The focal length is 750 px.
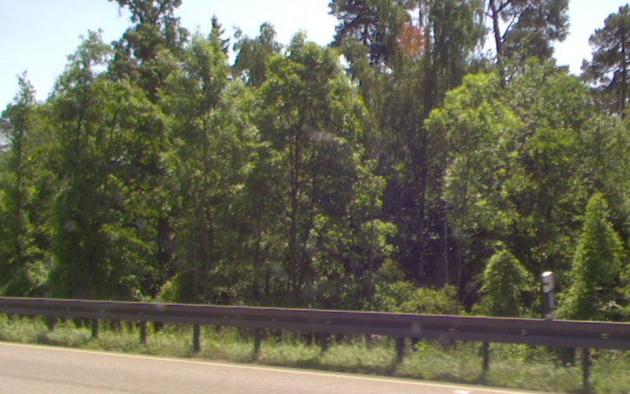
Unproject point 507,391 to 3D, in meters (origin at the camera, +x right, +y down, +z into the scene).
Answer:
(2.24, 2.16, 8.40)

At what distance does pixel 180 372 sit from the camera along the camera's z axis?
1025 cm

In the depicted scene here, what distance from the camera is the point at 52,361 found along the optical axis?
1174 centimetres

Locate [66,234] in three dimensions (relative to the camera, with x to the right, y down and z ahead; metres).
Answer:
(-9.62, 1.50, 30.60)

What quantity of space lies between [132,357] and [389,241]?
1982 cm

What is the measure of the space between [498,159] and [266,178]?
7.47 m

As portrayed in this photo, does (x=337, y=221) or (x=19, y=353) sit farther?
(x=337, y=221)

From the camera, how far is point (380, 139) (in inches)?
1328

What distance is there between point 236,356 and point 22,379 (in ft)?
10.6

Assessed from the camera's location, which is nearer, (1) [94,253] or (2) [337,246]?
(2) [337,246]

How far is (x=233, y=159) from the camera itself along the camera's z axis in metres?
28.8

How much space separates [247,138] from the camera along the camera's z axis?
89.1 ft

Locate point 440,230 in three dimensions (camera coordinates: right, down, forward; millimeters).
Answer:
(5968, 1505, 34994)

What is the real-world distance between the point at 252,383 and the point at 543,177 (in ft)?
70.8

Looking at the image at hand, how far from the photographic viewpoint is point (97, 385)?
9383 millimetres

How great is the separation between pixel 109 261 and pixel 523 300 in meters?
17.3

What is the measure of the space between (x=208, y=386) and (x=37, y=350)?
17.0 ft

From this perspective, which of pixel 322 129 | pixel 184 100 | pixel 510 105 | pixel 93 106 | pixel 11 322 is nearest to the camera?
pixel 11 322

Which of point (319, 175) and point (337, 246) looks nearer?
point (319, 175)

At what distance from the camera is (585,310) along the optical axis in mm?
19234

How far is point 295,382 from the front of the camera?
30.9ft

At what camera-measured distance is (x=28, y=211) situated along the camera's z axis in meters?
34.5

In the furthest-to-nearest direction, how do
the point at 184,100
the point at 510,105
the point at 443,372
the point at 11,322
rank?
the point at 510,105
the point at 184,100
the point at 11,322
the point at 443,372
